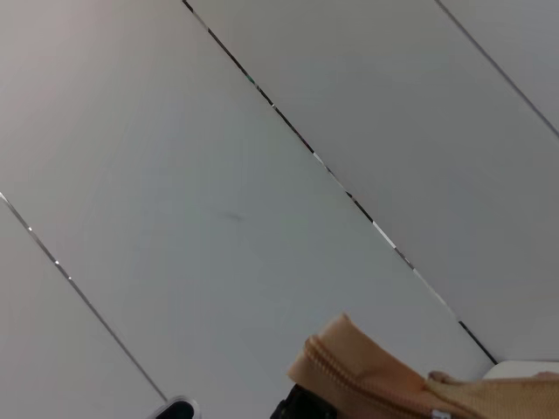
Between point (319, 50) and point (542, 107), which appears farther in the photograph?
point (319, 50)

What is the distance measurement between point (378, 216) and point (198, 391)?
36.3 cm

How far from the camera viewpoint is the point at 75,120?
0.768m

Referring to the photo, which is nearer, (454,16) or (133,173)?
(454,16)

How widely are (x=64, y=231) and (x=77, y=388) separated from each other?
0.693 ft

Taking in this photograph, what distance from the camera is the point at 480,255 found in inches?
29.50

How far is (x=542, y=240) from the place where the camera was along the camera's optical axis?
0.690 meters

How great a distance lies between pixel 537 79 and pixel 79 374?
67.5 centimetres

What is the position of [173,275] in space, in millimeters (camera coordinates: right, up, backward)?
(-160, -93, -757)

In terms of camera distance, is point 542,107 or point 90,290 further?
point 90,290

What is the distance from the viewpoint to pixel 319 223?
804mm

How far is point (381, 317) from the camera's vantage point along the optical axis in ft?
2.618

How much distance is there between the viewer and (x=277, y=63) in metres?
0.777

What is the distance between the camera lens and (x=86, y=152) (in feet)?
2.505

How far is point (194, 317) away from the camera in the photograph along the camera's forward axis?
752mm

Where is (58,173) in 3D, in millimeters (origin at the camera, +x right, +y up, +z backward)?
(-321, 53, -752)

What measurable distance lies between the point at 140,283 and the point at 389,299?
0.367 m
